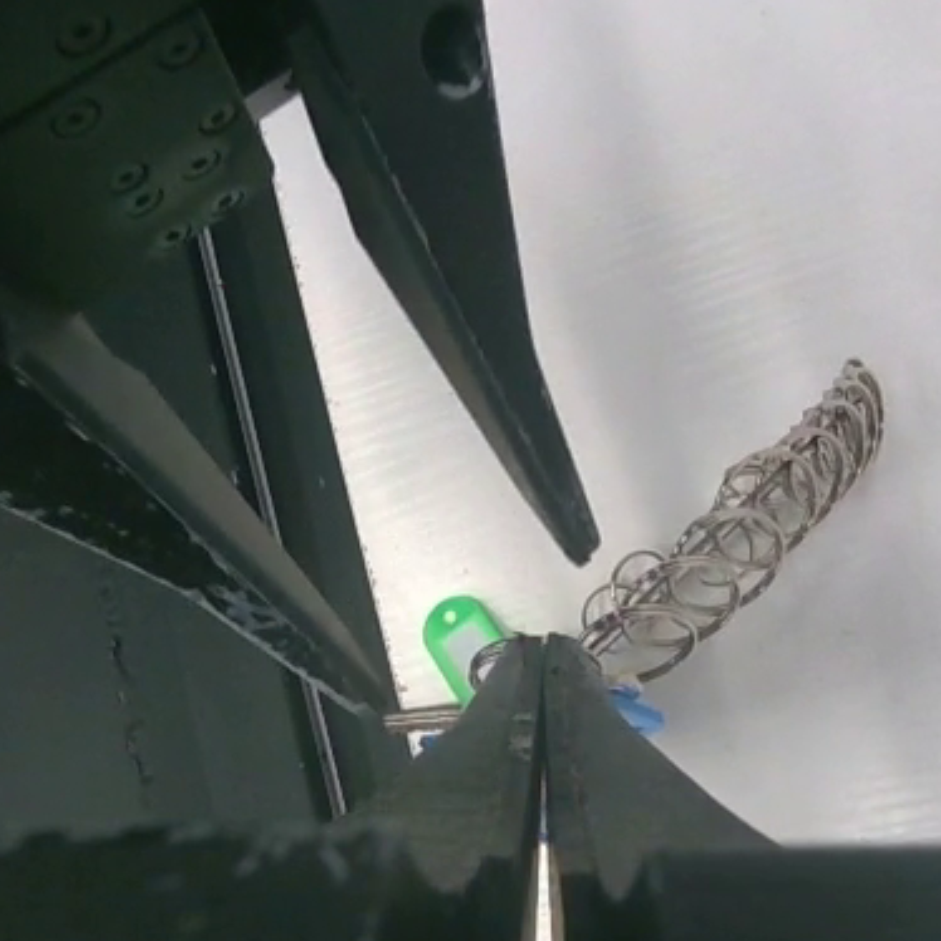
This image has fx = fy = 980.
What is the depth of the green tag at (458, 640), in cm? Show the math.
True size ≈ 2.6 cm
Edges: (441, 671), (482, 601)
Size in pixels = √((482 - 441)² + (671 - 601)²) = 81 px
Distance = focal length · true size / size in pixels = 980 · 2.6 / 81 = 31.5 cm
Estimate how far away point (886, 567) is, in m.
0.289
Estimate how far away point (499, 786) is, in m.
0.089
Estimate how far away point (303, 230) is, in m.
0.343
